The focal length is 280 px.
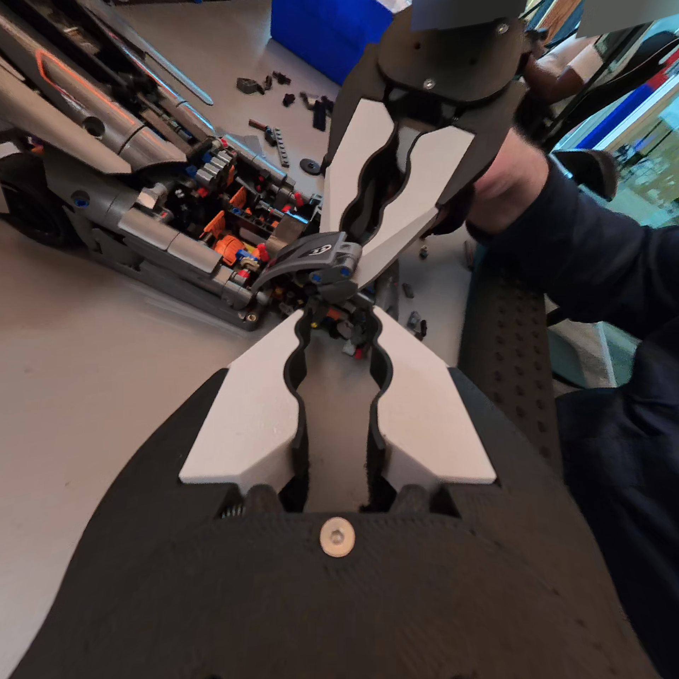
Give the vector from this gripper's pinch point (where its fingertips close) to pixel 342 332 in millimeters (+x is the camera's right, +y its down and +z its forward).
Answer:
(2, 11, 45)

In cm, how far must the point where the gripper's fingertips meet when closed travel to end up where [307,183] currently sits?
21.3

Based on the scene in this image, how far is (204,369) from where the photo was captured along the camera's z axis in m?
0.17

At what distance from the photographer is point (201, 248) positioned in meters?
0.15

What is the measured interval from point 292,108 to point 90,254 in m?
0.32

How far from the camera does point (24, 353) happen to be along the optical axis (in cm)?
14.3

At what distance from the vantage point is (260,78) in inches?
14.38

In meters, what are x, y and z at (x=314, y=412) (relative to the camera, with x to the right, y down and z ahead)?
(-0.016, 0.048, 0.187)

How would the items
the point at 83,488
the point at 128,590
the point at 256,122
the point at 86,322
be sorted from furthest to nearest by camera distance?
the point at 256,122 → the point at 86,322 → the point at 83,488 → the point at 128,590

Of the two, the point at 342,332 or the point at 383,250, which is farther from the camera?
the point at 342,332

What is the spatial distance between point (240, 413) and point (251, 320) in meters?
0.12

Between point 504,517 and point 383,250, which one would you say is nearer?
point 504,517

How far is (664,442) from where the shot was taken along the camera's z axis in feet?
0.76

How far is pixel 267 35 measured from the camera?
43.5cm

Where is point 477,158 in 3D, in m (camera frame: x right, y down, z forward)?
(0.068, -0.090, 0.141)

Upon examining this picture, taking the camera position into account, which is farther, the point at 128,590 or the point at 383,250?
the point at 383,250

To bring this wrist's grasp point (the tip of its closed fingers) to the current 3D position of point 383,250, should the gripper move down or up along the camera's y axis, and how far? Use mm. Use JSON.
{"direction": "up", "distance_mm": 30}

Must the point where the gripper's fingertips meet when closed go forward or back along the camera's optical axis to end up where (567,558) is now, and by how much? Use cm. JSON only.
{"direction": "back", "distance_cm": 10.2}

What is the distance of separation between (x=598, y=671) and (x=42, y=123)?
0.743ft

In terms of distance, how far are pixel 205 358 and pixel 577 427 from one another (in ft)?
1.23

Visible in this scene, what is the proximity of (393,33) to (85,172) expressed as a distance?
174 mm

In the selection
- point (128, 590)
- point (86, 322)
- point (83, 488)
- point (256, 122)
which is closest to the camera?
point (128, 590)

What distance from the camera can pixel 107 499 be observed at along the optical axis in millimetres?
58

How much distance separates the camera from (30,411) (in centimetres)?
13.3

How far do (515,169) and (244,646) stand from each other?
0.983 ft

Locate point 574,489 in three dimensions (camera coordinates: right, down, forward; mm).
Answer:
(223, 142, 271)

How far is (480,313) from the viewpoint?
0.935 ft
